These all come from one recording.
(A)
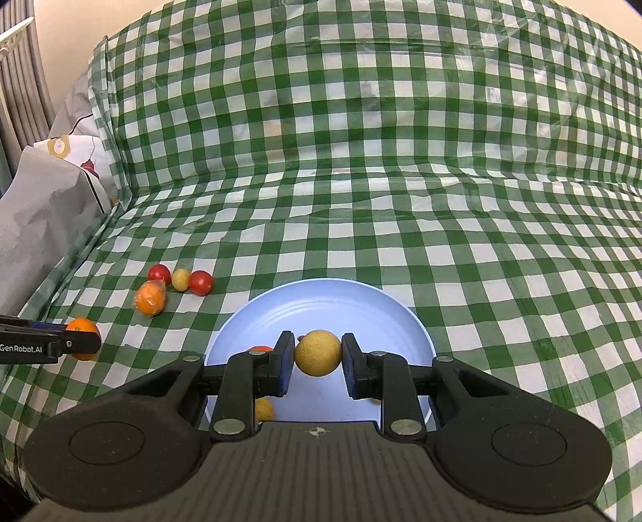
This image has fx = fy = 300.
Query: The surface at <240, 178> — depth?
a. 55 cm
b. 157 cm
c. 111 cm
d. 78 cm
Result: a
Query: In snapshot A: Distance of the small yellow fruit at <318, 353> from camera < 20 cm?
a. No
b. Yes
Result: b
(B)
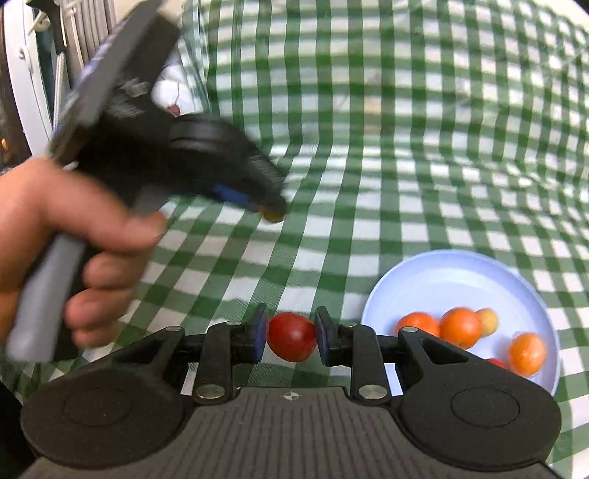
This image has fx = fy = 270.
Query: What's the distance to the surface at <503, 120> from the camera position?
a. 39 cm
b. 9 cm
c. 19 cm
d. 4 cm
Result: a
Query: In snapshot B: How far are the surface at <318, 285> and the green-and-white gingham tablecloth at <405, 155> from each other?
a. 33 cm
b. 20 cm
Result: a
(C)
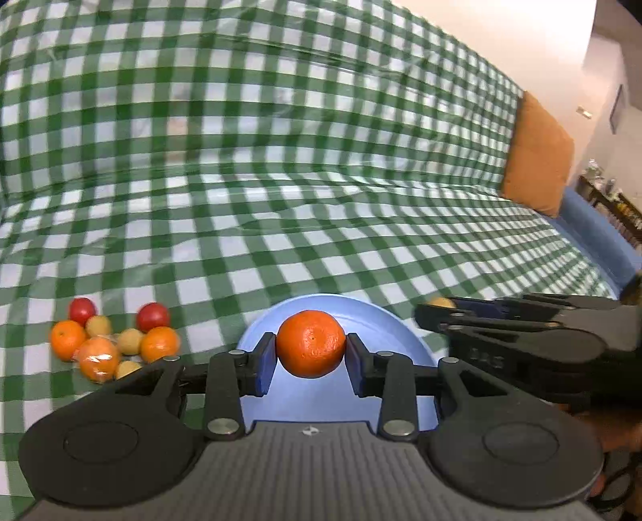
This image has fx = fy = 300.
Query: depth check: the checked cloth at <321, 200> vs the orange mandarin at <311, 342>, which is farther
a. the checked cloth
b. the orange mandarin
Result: a
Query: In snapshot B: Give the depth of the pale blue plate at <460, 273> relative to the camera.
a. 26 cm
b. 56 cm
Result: a
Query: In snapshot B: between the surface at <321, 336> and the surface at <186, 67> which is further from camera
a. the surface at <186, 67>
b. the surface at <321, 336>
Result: a
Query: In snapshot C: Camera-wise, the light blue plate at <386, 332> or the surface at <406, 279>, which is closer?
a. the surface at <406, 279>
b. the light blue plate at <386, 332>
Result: b
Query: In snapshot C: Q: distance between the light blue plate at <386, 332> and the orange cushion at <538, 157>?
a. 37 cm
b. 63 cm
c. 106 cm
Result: c
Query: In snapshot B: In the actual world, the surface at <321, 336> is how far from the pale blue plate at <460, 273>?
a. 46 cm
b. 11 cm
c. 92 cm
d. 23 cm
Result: d
